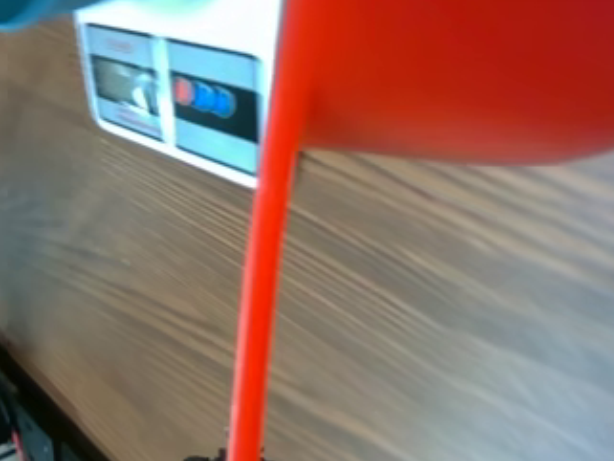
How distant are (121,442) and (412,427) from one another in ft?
1.00

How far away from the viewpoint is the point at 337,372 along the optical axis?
302 mm

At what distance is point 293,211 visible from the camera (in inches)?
11.71

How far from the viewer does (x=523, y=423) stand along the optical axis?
0.24 meters

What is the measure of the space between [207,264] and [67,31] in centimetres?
18.4

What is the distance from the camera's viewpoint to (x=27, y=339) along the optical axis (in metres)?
0.58

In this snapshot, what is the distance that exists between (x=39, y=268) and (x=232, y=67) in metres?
0.34

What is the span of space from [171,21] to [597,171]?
19.3 centimetres

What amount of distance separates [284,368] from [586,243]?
17.1 cm

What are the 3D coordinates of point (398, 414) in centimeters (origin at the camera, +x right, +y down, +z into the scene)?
(4.1, 8.3, 28.1)

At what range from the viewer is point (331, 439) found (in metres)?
0.32

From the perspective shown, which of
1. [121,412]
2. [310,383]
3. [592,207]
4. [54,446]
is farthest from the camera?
[54,446]

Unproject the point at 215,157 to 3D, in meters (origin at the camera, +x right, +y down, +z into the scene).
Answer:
(-0.045, -0.035, 0.302)

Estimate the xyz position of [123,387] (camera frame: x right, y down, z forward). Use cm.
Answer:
(-14.2, 12.2, 46.4)

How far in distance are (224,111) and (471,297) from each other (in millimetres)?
135

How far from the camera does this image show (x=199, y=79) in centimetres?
28.9

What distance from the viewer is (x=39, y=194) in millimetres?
484

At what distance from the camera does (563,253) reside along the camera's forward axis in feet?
0.71

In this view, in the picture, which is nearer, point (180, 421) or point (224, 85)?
point (224, 85)

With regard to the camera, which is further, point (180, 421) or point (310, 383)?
point (180, 421)

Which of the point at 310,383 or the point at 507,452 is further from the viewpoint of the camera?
the point at 310,383

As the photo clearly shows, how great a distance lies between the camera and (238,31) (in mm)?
263

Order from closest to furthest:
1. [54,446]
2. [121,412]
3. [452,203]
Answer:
1. [452,203]
2. [121,412]
3. [54,446]
